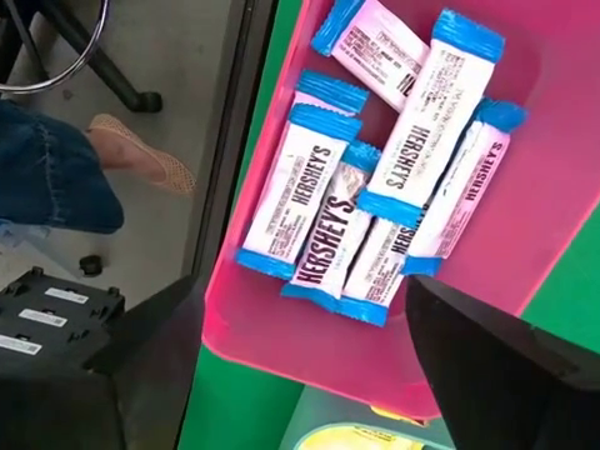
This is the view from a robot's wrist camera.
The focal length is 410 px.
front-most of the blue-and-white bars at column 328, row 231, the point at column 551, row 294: the blue-and-white bars at column 328, row 231
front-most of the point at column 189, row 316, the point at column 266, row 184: the point at column 189, row 316
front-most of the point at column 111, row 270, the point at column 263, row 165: the point at column 263, row 165
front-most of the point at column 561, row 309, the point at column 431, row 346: the point at column 431, row 346
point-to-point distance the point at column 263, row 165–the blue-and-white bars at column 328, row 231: 2.2 in
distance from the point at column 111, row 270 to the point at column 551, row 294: 45.1 in
